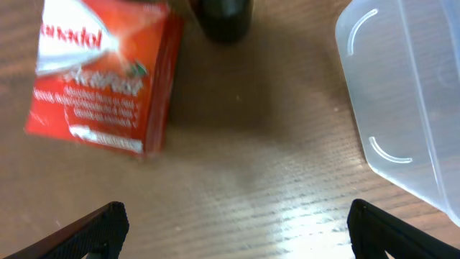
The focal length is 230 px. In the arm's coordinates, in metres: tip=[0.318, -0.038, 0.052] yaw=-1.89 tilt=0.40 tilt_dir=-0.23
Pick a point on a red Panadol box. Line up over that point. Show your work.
Red Panadol box: pixel (109, 44)
Where the gripper would land: (233, 174)
Error right in the picture: about -0.065 m
Error up in the picture: about 0.076 m
Picture right, in the arm's axes = (cos(yaw), sin(yaw)) = (cos(-1.89), sin(-1.89)) = (-0.314, -0.949)
Picture up, in the arm's axes = (-sin(yaw), cos(yaw)) = (0.949, -0.314)
Move = error right * picture right + error up * picture up = -0.065 * (-0.314, -0.949) + 0.076 * (0.949, -0.314) = (0.093, 0.038) m
New position = tip + move = (0.318, -0.038) + (0.093, 0.038) = (0.411, 0.000) m
Distance to move = sqrt(0.093^2 + 0.038^2) = 0.100 m
Lined up already (within 0.02 m)? 0.100 >= 0.02, so no
